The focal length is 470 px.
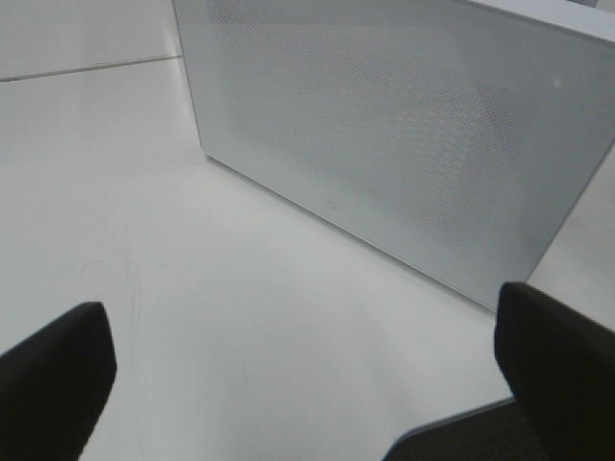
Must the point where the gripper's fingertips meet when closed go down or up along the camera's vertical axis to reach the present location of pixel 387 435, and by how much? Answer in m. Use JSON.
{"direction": "down", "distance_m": 0.128}

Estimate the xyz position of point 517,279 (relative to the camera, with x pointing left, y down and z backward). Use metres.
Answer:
(-0.155, 0.052, -0.350)

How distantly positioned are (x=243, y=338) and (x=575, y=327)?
32.0 cm

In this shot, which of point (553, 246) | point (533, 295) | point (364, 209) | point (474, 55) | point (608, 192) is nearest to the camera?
point (533, 295)

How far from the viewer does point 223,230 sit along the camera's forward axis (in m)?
0.461

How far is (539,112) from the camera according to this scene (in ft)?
0.865

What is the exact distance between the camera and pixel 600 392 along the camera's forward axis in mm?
84

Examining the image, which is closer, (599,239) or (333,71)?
(333,71)

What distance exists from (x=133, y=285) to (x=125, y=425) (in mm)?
119

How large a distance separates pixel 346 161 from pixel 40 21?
0.610 metres

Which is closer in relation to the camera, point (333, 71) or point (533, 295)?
point (533, 295)

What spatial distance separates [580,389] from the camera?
9.0 cm

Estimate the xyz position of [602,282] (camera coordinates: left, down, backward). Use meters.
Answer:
(-0.266, 0.066, -0.430)

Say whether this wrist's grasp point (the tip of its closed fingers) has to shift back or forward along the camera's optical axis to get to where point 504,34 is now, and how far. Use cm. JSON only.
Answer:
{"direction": "forward", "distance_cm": 13.0}

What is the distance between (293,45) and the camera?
1.123 ft

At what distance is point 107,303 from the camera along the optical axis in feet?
1.326

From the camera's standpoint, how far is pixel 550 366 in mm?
99

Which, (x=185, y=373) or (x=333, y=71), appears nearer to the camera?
(x=333, y=71)

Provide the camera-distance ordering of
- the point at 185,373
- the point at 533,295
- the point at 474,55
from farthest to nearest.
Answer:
the point at 185,373 > the point at 474,55 > the point at 533,295

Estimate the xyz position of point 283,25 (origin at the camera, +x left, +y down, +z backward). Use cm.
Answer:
(1.5, -13.0, -33.6)

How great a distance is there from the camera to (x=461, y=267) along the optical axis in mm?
380

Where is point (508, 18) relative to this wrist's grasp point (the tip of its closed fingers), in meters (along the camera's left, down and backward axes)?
(-0.104, -0.130, -0.125)

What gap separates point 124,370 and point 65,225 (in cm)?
17.2

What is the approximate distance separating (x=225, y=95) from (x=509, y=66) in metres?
0.250

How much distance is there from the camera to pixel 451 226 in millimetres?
359

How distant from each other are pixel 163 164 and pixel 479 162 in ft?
1.128

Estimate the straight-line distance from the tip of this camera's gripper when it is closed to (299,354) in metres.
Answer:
0.270
